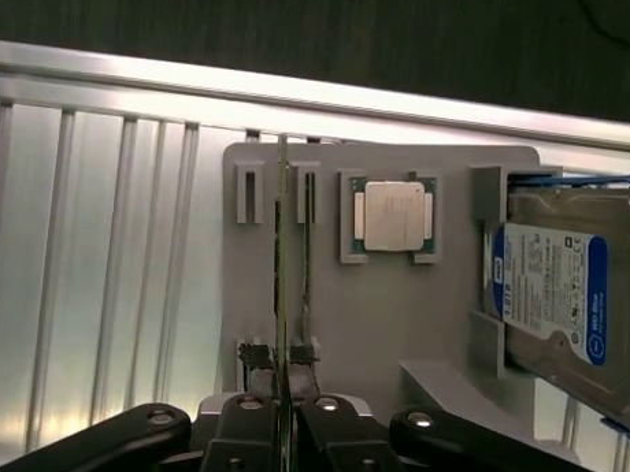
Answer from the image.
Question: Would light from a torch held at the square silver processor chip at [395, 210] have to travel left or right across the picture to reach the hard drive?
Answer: right

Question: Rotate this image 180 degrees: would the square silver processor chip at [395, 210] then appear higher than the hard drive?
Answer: no

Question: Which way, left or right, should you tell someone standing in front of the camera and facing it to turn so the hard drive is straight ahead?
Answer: left

